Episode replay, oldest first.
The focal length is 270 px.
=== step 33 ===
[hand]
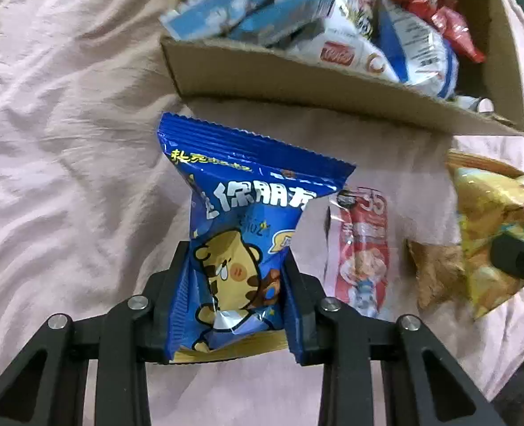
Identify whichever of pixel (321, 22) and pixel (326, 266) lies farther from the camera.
Pixel (326, 266)

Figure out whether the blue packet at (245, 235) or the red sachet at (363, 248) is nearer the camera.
The blue packet

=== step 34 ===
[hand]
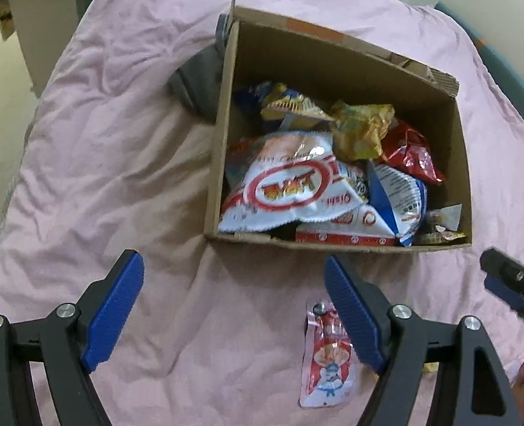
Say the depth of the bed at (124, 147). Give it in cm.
26.1 centimetres

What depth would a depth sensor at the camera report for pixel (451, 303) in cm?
29.4 centimetres

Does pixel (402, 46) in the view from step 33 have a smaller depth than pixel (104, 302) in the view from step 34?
No

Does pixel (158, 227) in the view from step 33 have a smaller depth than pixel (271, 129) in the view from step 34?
Yes

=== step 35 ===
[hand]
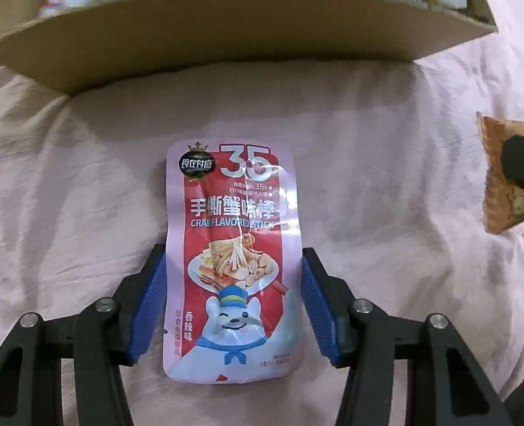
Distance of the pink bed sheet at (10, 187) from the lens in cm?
10.8 centimetres

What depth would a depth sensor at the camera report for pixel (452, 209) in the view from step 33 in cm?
20.8 centimetres

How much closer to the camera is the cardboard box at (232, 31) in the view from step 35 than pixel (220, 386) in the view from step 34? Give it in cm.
9.0 centimetres

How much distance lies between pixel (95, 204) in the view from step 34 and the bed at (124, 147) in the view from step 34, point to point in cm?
7.9 centimetres

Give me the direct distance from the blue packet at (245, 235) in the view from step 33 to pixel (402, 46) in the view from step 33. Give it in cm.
19.1 centimetres

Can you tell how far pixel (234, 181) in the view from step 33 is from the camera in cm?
8.8 centimetres

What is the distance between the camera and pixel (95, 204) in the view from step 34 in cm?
21.6 centimetres

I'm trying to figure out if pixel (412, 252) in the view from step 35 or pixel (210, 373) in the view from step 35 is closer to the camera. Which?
Pixel (210, 373) in the view from step 35

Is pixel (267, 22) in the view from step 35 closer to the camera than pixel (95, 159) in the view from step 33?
Yes

